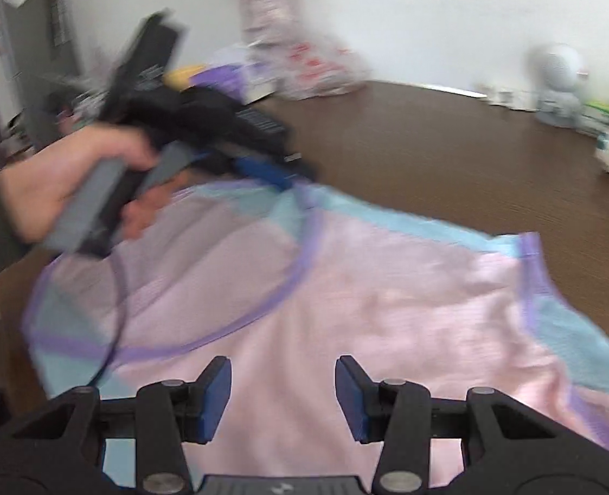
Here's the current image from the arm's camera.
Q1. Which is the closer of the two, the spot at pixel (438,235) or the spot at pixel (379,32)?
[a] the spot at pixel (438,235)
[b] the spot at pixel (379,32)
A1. [a]

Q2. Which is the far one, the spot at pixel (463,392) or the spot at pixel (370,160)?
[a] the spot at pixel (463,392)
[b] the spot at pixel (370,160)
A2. [b]

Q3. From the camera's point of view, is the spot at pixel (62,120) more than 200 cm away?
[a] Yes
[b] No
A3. [a]

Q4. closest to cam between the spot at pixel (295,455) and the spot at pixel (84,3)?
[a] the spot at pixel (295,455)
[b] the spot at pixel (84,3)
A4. [a]

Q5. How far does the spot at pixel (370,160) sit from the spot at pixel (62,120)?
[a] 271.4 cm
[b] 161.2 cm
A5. [a]

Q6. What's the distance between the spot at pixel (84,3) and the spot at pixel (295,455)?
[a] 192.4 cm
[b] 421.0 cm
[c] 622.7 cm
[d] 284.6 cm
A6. [d]

